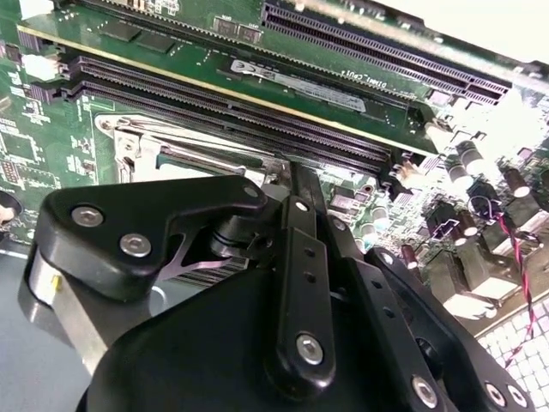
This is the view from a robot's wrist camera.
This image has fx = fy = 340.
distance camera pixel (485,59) ~11.9 cm
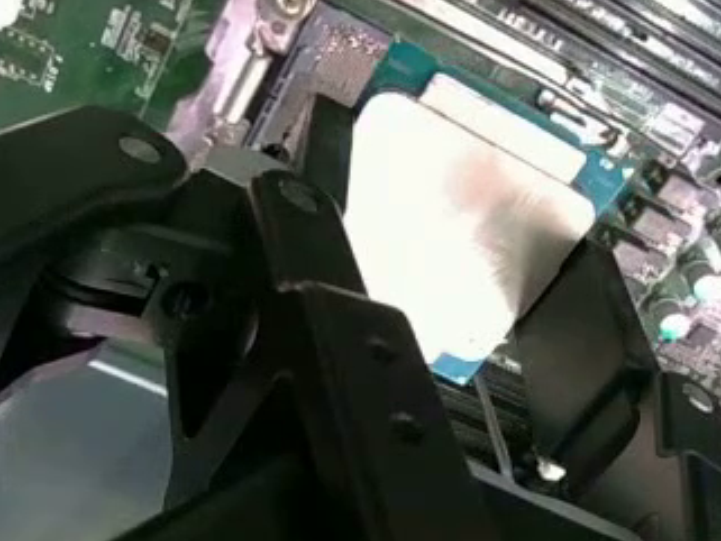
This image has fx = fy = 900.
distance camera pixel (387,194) ~14.5 cm
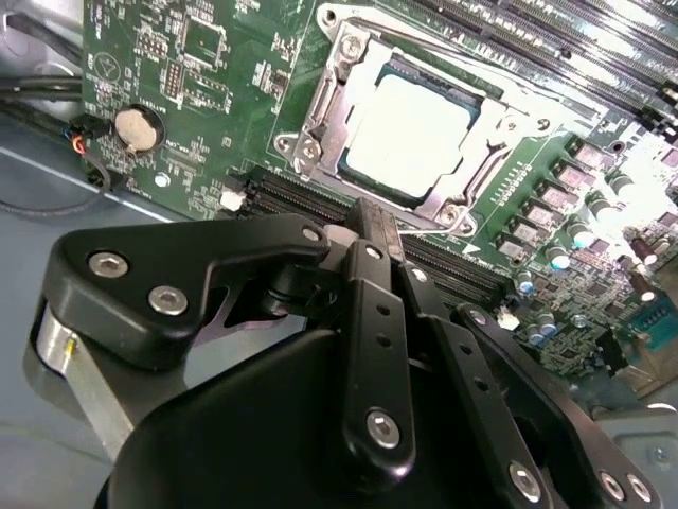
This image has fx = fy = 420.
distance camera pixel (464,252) ~20.9 cm
